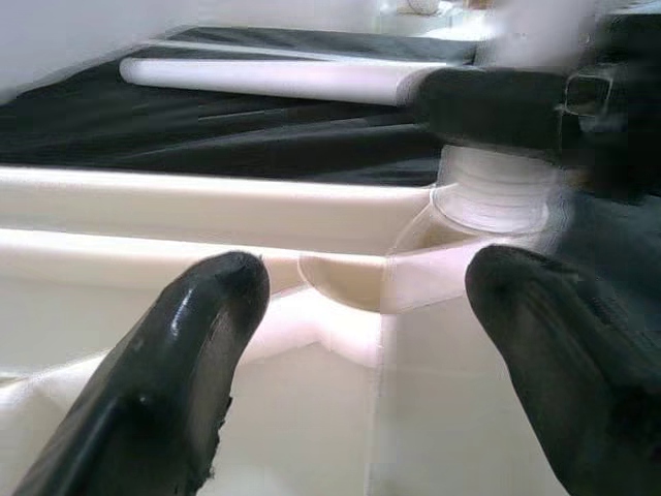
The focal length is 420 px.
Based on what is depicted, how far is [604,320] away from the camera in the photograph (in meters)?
0.063

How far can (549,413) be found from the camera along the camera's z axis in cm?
7.2

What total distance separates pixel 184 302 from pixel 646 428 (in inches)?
2.72

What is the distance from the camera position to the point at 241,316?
83 mm

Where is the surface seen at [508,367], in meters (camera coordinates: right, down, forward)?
(0.038, 0.025, 0.089)

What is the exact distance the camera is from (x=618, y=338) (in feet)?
0.198

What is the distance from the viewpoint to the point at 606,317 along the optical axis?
0.208 feet

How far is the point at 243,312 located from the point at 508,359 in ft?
0.184

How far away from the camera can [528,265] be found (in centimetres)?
7.8

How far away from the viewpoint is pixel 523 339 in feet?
0.260

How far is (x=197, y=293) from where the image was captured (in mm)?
71

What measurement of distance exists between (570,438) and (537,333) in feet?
0.057

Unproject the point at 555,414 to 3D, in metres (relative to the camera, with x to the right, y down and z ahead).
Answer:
(0.038, 0.028, 0.071)

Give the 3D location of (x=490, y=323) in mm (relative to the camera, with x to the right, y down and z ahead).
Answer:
(35, 17, 93)

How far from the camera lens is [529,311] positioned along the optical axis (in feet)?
0.246

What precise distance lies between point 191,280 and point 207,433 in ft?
0.085
